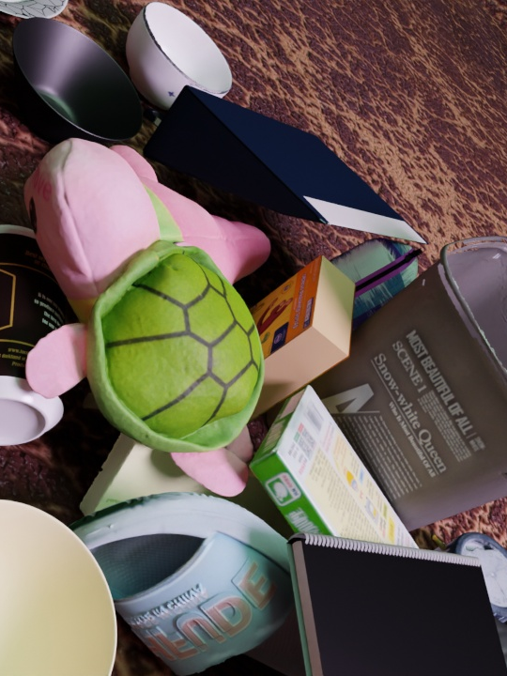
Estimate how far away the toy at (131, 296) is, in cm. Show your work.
Edge pixels: (62, 142), (239, 494)
Actual size ~ 24.7 cm
Size in pixels = sqrt((239 - 62)**2 + (494 - 142)**2) = 394 px
Focal length ~ 860 px
Distance from the camera = focal length * actual size / size in pixels = 860 * 24.7 / 394 = 53.9 cm
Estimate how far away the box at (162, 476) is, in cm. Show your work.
Edge pixels: (79, 508), (290, 531)
Actual size ~ 15.1 cm
Size in pixels = sqrt((290 - 79)**2 + (531 - 508)**2) = 212 px
Distance from the camera = focal length * actual size / size in pixels = 860 * 15.1 / 212 = 61.3 cm
